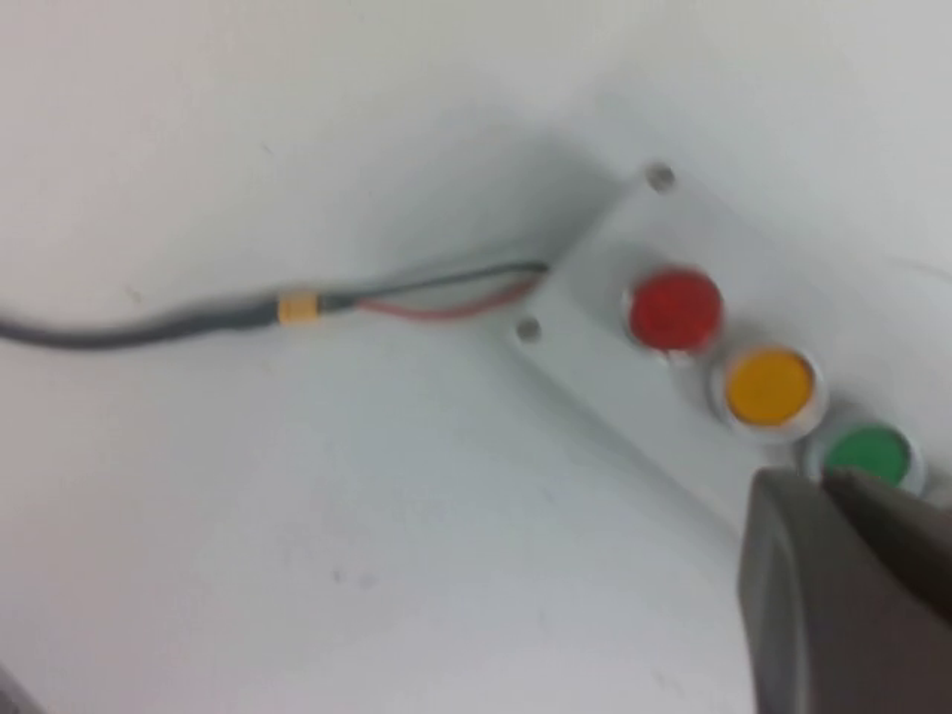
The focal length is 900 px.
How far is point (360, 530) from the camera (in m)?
0.344
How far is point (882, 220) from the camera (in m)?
0.320
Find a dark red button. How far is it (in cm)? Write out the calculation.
Position in the image: (676, 313)
Endpoints: (629, 310), (722, 310)
Size in the image = 722 - 629 = 93 px
Physical size ≈ 2.5 cm
Distance from the camera = focal length · physical size / size in the image = 900 · 2.5 / 93 = 24.2 cm
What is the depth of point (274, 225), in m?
0.349
